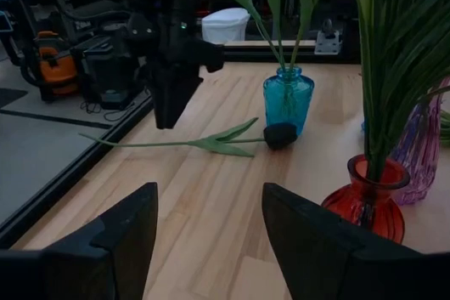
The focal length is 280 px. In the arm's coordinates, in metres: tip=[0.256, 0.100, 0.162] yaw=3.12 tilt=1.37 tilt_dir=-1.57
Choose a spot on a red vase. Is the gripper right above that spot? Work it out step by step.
Red vase: at (362, 201)
Spot straight below the gripper: below the image
Gap right in the image: about 0.107 m
Gap up in the image: about 0.065 m
Image right, in the arm's axes = (cos(yaw), sin(yaw)) = (cos(3.12), sin(3.12)) = (-1.000, 0.022)
Image up, in the arm's axes = (-sin(yaw), cos(yaw)) = (-0.022, -1.000)
Move = gap right * image right + gap up * image up = 0.107 * (-1.000, 0.022) + 0.065 * (-0.022, -1.000) = (-0.108, -0.063) m
Goal = tip + move = (0.256, 0.100) + (-0.108, -0.063) = (0.148, 0.037) m
Length of the move = sqrt((-0.108)^2 + (-0.063)^2) = 0.125 m
Lined up (within 0.02 m)? 0.125 >= 0.02, so no
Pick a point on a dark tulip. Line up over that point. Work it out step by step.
Dark tulip: at (281, 133)
Spot straight below the gripper: below the image
Gap right in the image: about 0.105 m
Gap up in the image: about 0.258 m
Image right, in the arm's axes = (cos(yaw), sin(yaw)) = (cos(3.12), sin(3.12)) = (-1.000, 0.022)
Image up, in the arm's axes = (-sin(yaw), cos(yaw)) = (-0.022, -1.000)
Move = gap right * image right + gap up * image up = 0.105 * (-1.000, 0.022) + 0.258 * (-0.022, -1.000) = (-0.111, -0.256) m
Goal = tip + move = (0.256, 0.100) + (-0.111, -0.256) = (0.145, -0.156) m
Length of the move = sqrt((-0.111)^2 + (-0.256)^2) = 0.279 m
Already lined up (within 0.02 m)? 0.279 >= 0.02, so no
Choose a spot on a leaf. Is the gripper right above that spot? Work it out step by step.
Leaf: at (207, 144)
Spot straight below the gripper: below the image
Gap right in the image: about 0.000 m
Gap up in the image: about 0.279 m
Image right, in the arm's axes = (cos(yaw), sin(yaw)) = (cos(3.12), sin(3.12)) = (-1.000, 0.022)
Image up, in the arm's axes = (-sin(yaw), cos(yaw)) = (-0.022, -1.000)
Move = gap right * image right + gap up * image up = 0.000 * (-1.000, 0.022) + 0.279 * (-0.022, -1.000) = (-0.006, -0.279) m
Goal = tip + move = (0.256, 0.100) + (-0.006, -0.279) = (0.250, -0.179) m
Length of the move = sqrt((-0.006)^2 + (-0.279)^2) = 0.279 m
Lined up (within 0.02 m)? 0.279 >= 0.02, so no
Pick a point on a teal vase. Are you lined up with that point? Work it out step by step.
Teal vase: at (288, 87)
Spot straight below the gripper: below the image
Gap right in the image: about 0.120 m
Gap up in the image: about 0.287 m
Image right, in the arm's axes = (cos(yaw), sin(yaw)) = (cos(3.12), sin(3.12)) = (-1.000, 0.022)
Image up, in the arm's axes = (-sin(yaw), cos(yaw)) = (-0.022, -1.000)
Move = gap right * image right + gap up * image up = 0.120 * (-1.000, 0.022) + 0.287 * (-0.022, -1.000) = (-0.126, -0.284) m
Goal = tip + move = (0.256, 0.100) + (-0.126, -0.284) = (0.130, -0.184) m
Length of the move = sqrt((-0.126)^2 + (-0.284)^2) = 0.311 m
Lined up (within 0.02 m)? 0.311 >= 0.02, so no
